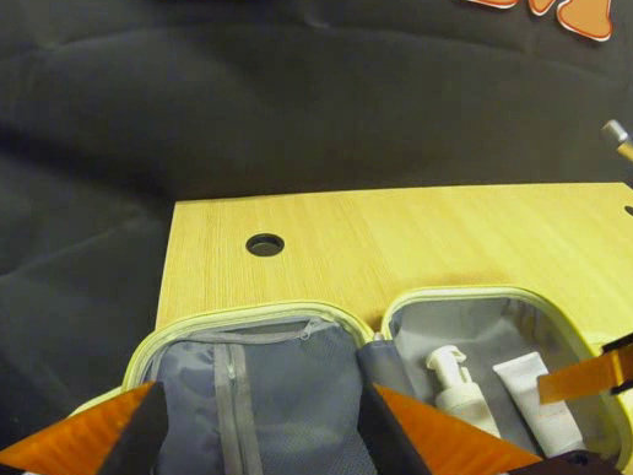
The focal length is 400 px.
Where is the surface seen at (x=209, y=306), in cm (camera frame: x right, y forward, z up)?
(-13.5, 48.0, -10.0)

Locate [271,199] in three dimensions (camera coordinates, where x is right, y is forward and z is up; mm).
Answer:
(-78, 683, 76)

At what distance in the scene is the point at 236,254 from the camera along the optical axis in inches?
22.33

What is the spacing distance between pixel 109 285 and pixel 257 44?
56.3 centimetres

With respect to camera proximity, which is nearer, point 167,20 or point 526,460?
point 526,460

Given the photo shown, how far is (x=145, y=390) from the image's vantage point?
0.132 meters

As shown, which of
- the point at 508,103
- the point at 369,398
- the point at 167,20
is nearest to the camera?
the point at 369,398

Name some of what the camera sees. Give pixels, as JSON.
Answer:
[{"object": "grey zip pocket", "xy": [265, 438]}]

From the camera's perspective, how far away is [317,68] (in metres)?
0.508

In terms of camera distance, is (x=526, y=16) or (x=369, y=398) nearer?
(x=369, y=398)

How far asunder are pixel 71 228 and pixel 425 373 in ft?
2.001

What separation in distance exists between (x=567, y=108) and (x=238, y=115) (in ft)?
1.842

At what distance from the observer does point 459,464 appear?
91 mm

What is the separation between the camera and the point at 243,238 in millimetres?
599

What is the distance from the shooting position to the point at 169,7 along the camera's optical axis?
39.3cm

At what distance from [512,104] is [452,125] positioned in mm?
119

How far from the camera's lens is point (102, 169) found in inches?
21.51

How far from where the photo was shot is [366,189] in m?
0.704
